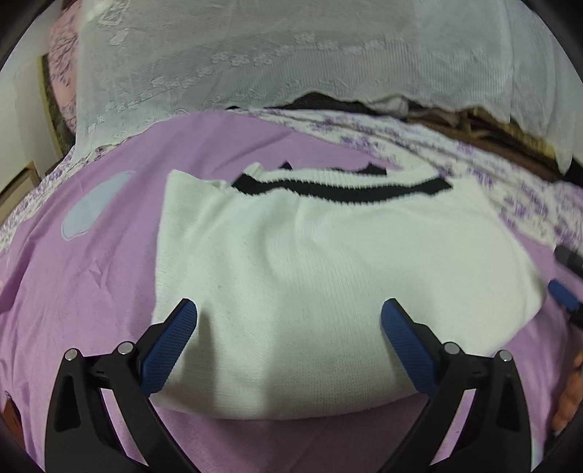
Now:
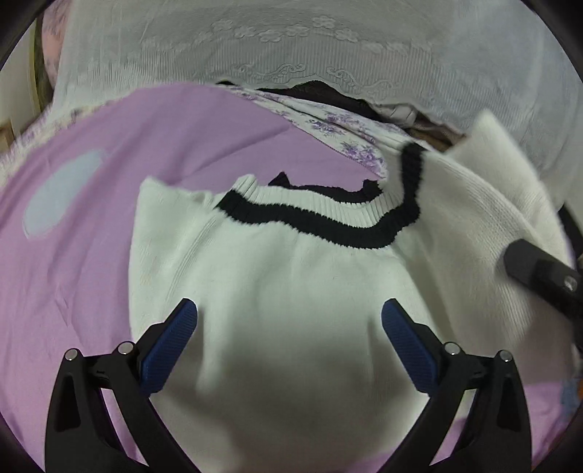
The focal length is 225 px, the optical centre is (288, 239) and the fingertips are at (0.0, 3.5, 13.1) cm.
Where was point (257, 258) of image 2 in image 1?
[266, 217]
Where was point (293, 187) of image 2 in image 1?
[295, 169]
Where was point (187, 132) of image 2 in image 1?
[203, 146]
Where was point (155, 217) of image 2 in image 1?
[180, 198]
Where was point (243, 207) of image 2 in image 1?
[252, 184]
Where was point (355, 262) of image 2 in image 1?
[354, 216]
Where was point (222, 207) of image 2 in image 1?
[235, 186]
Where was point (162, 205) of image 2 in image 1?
[186, 189]
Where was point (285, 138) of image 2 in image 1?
[287, 140]
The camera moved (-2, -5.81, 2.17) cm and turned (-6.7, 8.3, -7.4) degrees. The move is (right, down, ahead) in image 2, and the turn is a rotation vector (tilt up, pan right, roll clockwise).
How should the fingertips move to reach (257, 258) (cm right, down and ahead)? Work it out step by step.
In image 1: (266, 217)
Lens distortion: small
Without the rotation = (266, 217) rotated by (6.7, -8.3, 7.4) degrees = (237, 184)
Shift in y = 184 - 258 = -74 px
Pixels from centre = 184 - 239 = -55 px
Depth = (focal length * move down - pixels from centre * move ahead) / shift = (225 * (-5.81) - (-55) * 2.17) / (-74) = (-1307.25 - (-119.35)) / (-74) = -1187.9 / (-74) = 16.1 cm
Right of the camera = (x - centre x) * depth / focal length = (257 - 288) * 16.1 / 225 = -2.2 cm
Down from the camera = (y - centre y) * depth / focal length = (258 - 239) * 16.1 / 225 = 1.4 cm
From the fingertips = (right, down, depth) - fingertips = (-2.2, 1.4, 16.1) - (0.0, 3.5, 13.1) = (-2.2, -2.1, 3.0) cm
Is that point where the fingertips would close? no
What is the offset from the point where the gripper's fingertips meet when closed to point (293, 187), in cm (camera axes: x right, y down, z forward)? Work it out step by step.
In image 1: (295, 169)
Lens distortion: small
Without the rotation = (295, 169) rotated by (6.7, -8.3, 7.4) degrees = (273, 138)
Shift in y = 138 - 187 = -49 px
Pixels from centre = 138 - 239 = -101 px
Depth = (focal length * move down - pixels from centre * move ahead) / shift = (225 * (-5.81) - (-101) * 2.17) / (-49) = (-1307.25 - (-219.17)) / (-49) = -1088.08 / (-49) = 22.2 cm
Right of the camera: about 0.5 cm
Down from the camera: about -5.3 cm
From the fingertips = (right, down, depth) - fingertips = (0.5, -5.3, 22.2) - (0.0, 3.5, 13.1) = (0.5, -8.8, 9.1) cm
Is that point where the fingertips would close? no
